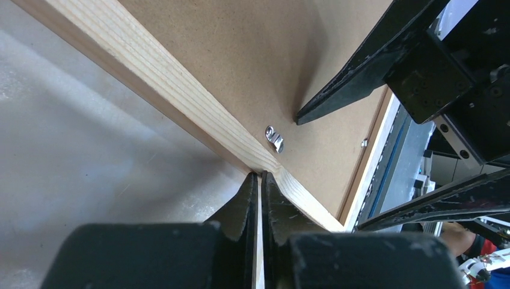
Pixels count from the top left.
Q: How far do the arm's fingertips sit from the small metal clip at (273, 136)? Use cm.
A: My estimate: 3.2 cm.
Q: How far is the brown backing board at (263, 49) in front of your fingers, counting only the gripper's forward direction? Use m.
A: The brown backing board at (263, 49): 0.052 m.
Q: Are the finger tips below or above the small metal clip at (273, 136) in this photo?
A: The finger tips appear below the small metal clip at (273, 136) in the photo.
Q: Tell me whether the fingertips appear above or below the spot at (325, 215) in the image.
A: The fingertips appear above the spot at (325, 215) in the image.
